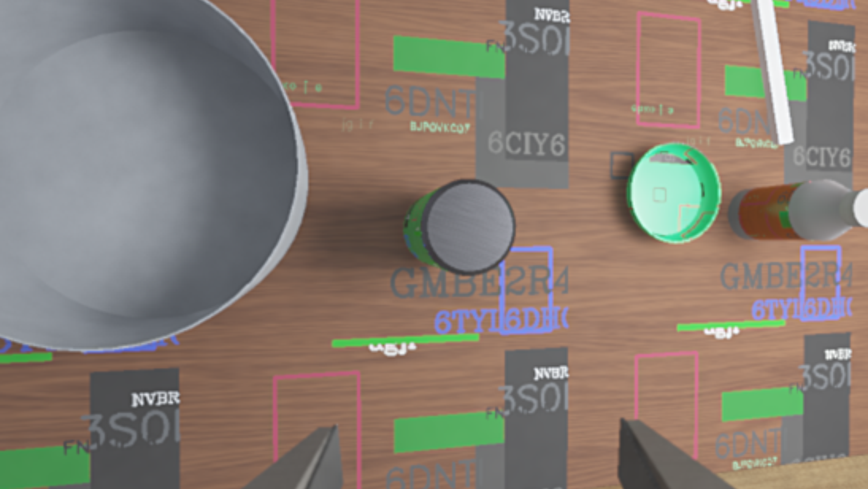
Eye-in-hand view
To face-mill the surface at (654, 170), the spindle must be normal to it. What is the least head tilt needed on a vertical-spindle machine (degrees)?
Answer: 0°.
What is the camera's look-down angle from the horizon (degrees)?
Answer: 81°.
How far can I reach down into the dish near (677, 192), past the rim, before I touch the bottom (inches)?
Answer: 0.7 in.
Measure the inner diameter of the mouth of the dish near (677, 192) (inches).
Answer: 3.7 in.
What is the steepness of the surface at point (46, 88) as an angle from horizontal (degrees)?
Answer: 0°.
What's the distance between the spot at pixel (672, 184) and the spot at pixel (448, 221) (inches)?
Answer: 10.8 in.
